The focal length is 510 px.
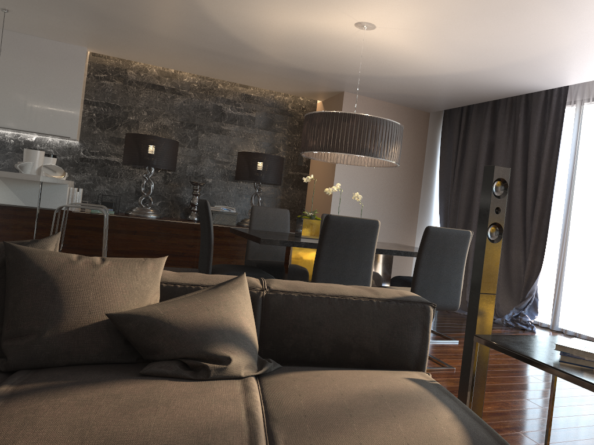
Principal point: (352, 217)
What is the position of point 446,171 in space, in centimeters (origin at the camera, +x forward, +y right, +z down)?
(703, 129, -63)

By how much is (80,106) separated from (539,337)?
5.59 metres

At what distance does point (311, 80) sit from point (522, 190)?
2743 mm

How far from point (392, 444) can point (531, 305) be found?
473 cm

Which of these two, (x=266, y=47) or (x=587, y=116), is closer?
(x=266, y=47)

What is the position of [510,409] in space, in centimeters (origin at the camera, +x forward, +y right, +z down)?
(284, 88, 107)

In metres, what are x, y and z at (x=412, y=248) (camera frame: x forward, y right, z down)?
(4.18, 0.48, 0.26)

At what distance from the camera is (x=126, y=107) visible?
6.20 m

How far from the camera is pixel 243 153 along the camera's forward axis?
20.8 ft

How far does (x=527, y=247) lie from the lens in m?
5.67

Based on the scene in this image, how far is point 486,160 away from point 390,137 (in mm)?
2787

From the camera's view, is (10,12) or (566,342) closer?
(566,342)

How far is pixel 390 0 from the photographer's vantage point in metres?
3.57

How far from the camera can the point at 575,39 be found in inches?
153

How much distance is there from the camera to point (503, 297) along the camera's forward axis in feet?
19.2

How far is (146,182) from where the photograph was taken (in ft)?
19.8

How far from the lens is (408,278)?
4420 mm

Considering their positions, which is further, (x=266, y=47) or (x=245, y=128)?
(x=245, y=128)

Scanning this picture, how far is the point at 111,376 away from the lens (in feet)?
4.59

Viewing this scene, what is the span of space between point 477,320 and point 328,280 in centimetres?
106

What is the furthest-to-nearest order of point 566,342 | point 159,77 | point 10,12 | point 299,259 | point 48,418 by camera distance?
point 159,77, point 10,12, point 299,259, point 566,342, point 48,418

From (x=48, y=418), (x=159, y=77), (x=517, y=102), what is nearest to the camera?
(x=48, y=418)

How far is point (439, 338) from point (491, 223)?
7.76 feet
